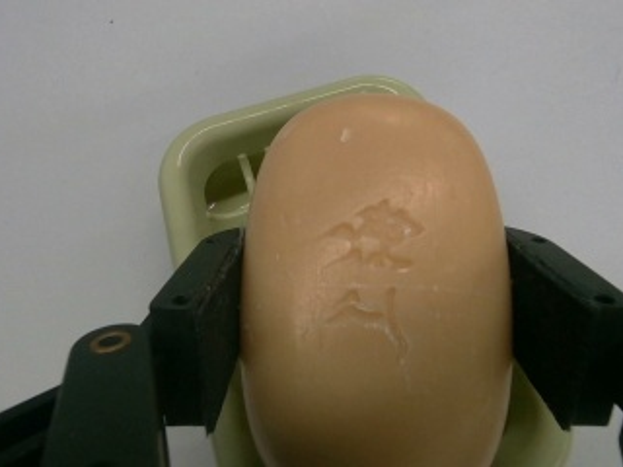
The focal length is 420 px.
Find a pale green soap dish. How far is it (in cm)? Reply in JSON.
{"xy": [211, 162], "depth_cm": 13.2}
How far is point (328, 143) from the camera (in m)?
0.086
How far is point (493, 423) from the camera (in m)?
0.079
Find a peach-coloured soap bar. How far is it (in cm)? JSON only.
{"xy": [378, 298], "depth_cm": 7.4}
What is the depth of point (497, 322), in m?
0.081
